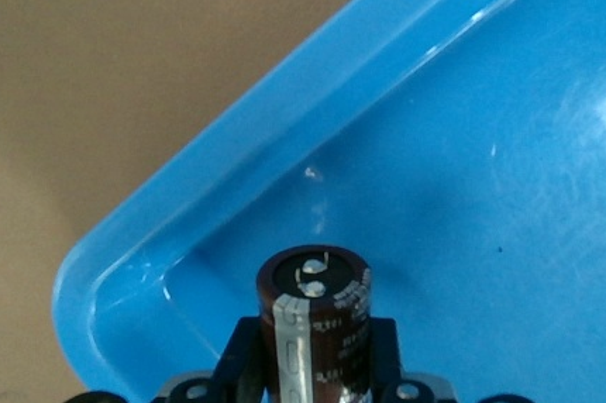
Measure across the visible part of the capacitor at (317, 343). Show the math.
Real size ≈ 2.6 cm
Edges: (265, 343), (368, 343)
Size in pixels = 368 - 265 = 103 px
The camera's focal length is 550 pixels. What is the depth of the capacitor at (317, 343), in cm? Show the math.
Depth = focal length × real size / size in pixels = 550 × 2.6 / 103 = 13.9 cm
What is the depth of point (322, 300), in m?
0.130
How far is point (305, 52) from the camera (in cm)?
13.4
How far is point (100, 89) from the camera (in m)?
0.183
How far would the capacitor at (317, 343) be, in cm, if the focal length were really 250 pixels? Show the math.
Depth = focal length × real size / size in pixels = 250 × 2.6 / 103 = 6.3 cm
